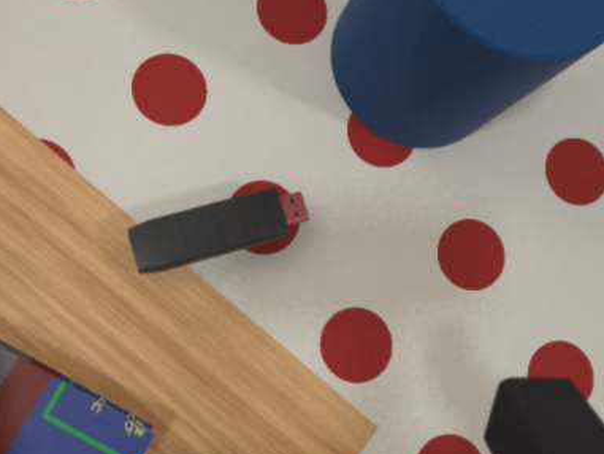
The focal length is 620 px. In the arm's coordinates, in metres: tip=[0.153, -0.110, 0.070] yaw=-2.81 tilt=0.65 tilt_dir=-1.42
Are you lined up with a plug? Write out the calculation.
Plug: pixel (214, 229)
Spot straight below the gripper: (152, 388)
Gap right in the picture: about 0.015 m
Gap up in the picture: about 0.041 m
Picture right, in the arm's axes = (cos(yaw), sin(yaw)) = (cos(-2.81), sin(-2.81)) = (-0.946, -0.326)
Picture up, in the arm's axes = (-sin(yaw), cos(yaw)) = (0.326, -0.946)
Move = gap right * picture right + gap up * picture up = 0.015 * (-0.946, -0.326) + 0.041 * (0.326, -0.946) = (-0.001, -0.044) m
Goal = tip + move = (0.153, -0.110) + (-0.001, -0.044) = (0.152, -0.154) m
Length of the move = sqrt((-0.001)^2 + (-0.044)^2) = 0.044 m
Lined up (within 0.02 m)? 0.044 >= 0.02, so no
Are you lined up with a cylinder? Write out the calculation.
Cylinder: pixel (477, 18)
Spot straight below the gripper: (152, 388)
Gap right in the picture: about 0.062 m
Gap up in the picture: about 0.077 m
Picture right, in the arm's axes = (cos(yaw), sin(yaw)) = (cos(-2.81), sin(-2.81)) = (-0.946, -0.326)
Picture up, in the arm's axes = (-sin(yaw), cos(yaw)) = (0.326, -0.946)
Move = gap right * picture right + gap up * picture up = 0.062 * (-0.946, -0.326) + 0.077 * (0.326, -0.946) = (-0.034, -0.093) m
Goal = tip + move = (0.153, -0.110) + (-0.034, -0.093) = (0.119, -0.203) m
Length of the move = sqrt((-0.034)^2 + (-0.093)^2) = 0.099 m
Lined up (within 0.02 m)? 0.099 >= 0.02, so no
